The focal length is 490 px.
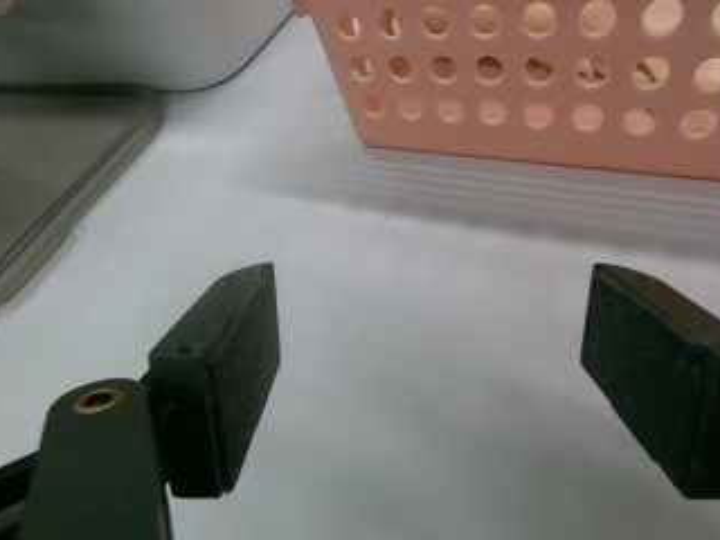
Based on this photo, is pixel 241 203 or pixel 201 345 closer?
pixel 201 345

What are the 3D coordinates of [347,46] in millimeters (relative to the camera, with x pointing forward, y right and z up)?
(162, -4, 74)

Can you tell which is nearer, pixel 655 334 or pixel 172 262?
pixel 655 334

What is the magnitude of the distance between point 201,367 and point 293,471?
0.071 m

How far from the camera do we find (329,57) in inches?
6.71

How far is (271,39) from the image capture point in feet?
0.952

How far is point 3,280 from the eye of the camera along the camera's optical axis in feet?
0.658

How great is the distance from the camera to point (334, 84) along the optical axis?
241 millimetres

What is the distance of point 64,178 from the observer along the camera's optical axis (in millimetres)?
243

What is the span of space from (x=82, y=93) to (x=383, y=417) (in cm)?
27.7

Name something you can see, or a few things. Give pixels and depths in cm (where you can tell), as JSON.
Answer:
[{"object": "clear plastic lid", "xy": [7, 190]}, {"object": "pink perforated basket", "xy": [595, 102], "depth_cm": 14.1}]

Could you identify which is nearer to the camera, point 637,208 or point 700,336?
point 700,336

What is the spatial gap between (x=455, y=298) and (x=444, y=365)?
0.074ft

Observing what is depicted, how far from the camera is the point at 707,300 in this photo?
124mm

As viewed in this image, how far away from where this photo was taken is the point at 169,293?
0.179m

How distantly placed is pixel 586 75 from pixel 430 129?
0.181ft

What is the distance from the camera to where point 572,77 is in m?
0.137

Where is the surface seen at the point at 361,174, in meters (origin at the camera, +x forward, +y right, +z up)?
(0.193, 0.001, 0.038)
